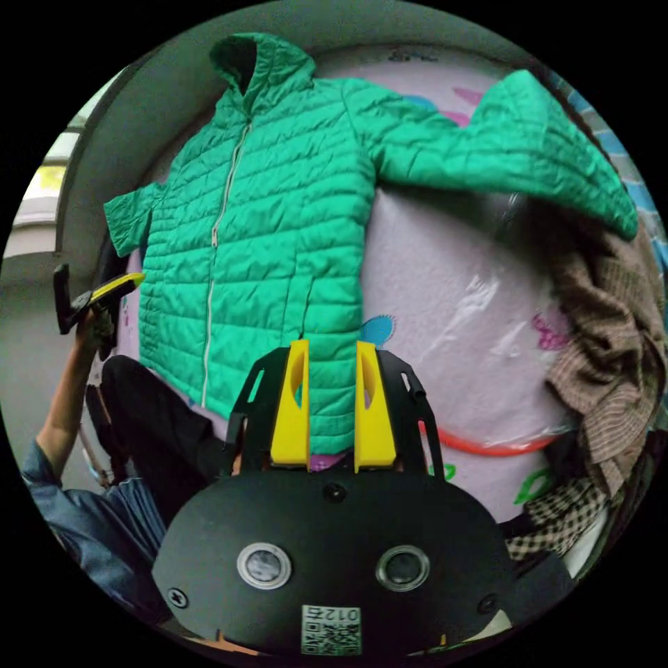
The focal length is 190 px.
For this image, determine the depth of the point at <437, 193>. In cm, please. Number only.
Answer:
14.7
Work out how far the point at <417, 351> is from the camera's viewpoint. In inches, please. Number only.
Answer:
6.8
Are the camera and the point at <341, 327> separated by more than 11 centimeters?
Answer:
yes
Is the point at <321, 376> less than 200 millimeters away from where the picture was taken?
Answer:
yes
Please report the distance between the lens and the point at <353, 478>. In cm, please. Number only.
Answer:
4.7
